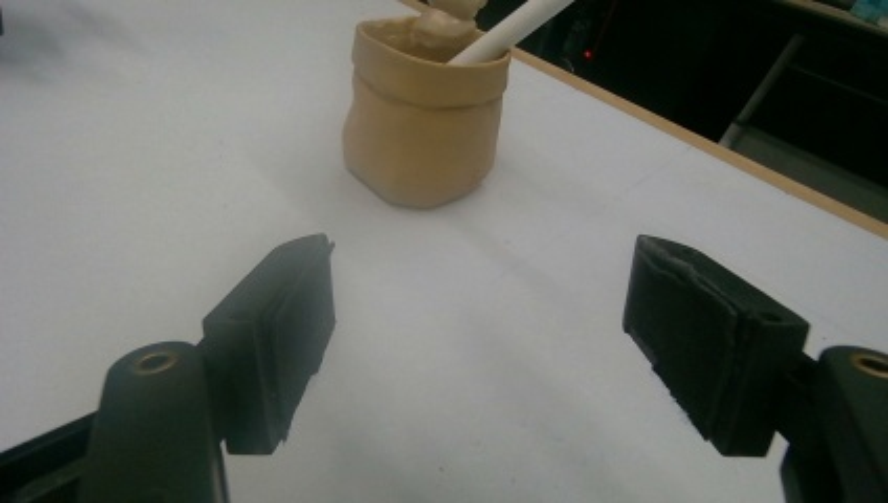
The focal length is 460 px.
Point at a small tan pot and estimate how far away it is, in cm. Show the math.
Pixel: (419, 130)
Edges: (352, 103), (497, 127)
Span in pixels = √((497 − 352)² + (127 − 103)²) = 147 px
Actual span ≈ 7.3 cm
Distance = focal length × actual span ÷ span in pixels = 460 × 7.3 ÷ 147 = 22.8 cm
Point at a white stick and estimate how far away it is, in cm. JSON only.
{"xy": [507, 36], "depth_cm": 21.2}
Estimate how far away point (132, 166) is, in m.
0.22
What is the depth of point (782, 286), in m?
0.26
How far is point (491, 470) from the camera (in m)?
0.15
